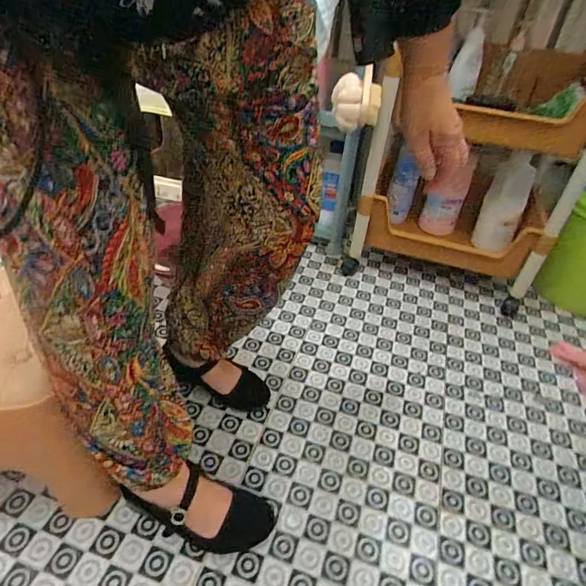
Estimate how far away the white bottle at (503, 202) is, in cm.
101.9
